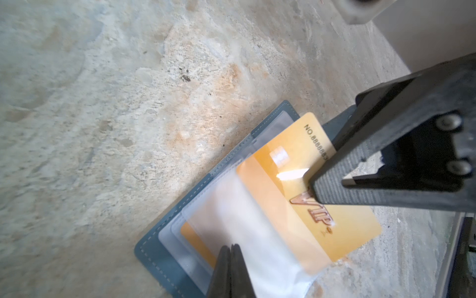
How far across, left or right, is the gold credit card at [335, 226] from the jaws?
Around 2.5 in right.

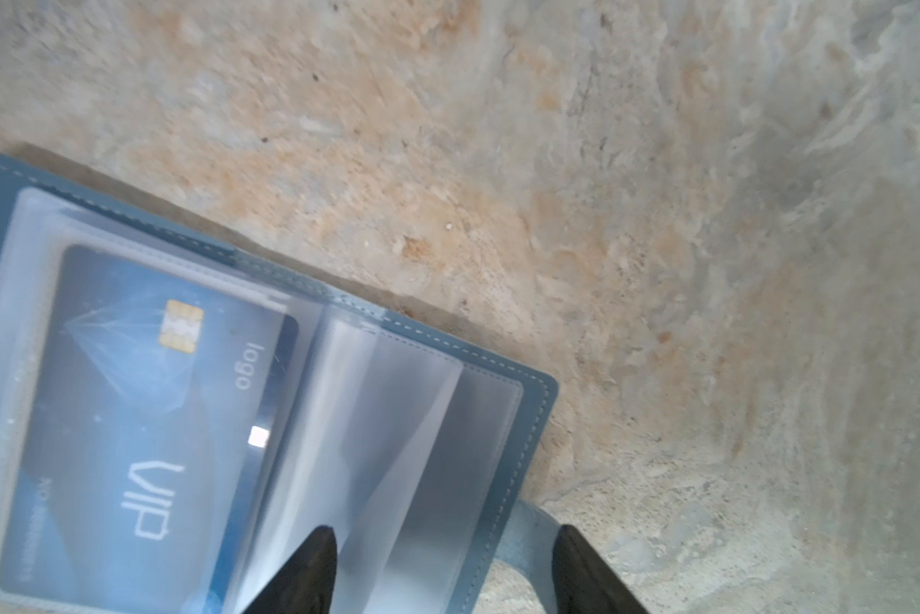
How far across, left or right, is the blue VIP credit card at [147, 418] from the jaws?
Around 2.9 in left.

